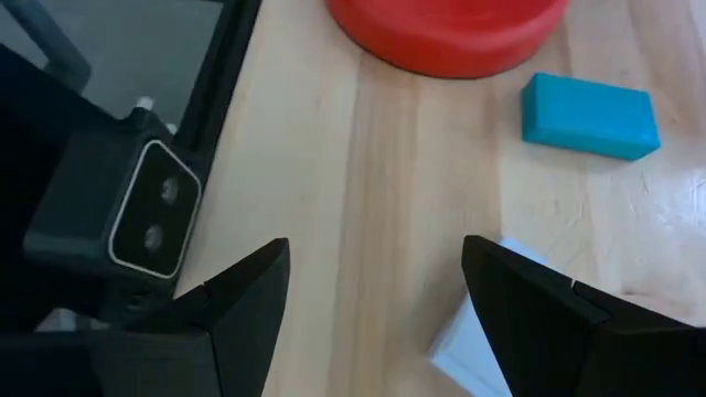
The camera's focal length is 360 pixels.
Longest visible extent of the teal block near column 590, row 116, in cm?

6.6cm

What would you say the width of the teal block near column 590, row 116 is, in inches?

1.5in

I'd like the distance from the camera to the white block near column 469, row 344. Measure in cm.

13.7cm

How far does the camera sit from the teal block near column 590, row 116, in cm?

17.9cm

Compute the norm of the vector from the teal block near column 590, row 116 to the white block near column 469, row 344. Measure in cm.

12.9cm

